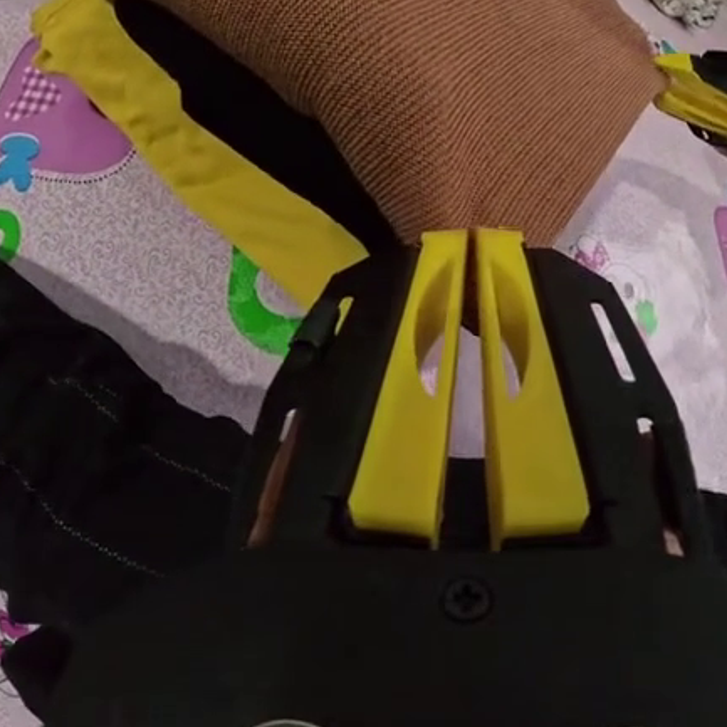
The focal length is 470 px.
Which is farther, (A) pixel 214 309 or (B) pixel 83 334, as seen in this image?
(A) pixel 214 309

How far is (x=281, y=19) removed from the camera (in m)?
0.184

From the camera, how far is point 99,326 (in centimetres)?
36.1

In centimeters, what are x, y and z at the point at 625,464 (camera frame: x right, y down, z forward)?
(4.0, 1.8, 6.8)

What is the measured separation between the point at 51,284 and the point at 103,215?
0.073 metres

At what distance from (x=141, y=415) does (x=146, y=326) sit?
18.3 centimetres

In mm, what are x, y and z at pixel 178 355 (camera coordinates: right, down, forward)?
(-150, -2, 378)

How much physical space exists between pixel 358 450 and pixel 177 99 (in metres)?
0.349

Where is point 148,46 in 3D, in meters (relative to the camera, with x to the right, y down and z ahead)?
(-0.172, -0.218, 0.281)

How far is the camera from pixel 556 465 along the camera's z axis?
0.232ft

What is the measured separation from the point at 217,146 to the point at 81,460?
25.9cm

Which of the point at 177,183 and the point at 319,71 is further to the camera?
the point at 177,183

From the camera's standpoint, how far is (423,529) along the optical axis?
69 millimetres

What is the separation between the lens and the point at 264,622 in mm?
56

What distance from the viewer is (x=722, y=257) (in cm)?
62.3

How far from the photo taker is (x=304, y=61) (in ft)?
0.626

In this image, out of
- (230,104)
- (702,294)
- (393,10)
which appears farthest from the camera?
(702,294)

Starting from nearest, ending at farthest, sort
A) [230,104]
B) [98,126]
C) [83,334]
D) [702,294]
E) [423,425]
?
[423,425] < [83,334] < [230,104] < [98,126] < [702,294]

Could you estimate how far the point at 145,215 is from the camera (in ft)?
1.244

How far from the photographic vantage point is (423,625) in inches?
2.11

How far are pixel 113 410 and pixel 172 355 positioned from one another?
18.6 centimetres

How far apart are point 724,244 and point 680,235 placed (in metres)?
0.133

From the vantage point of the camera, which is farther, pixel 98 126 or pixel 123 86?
pixel 98 126
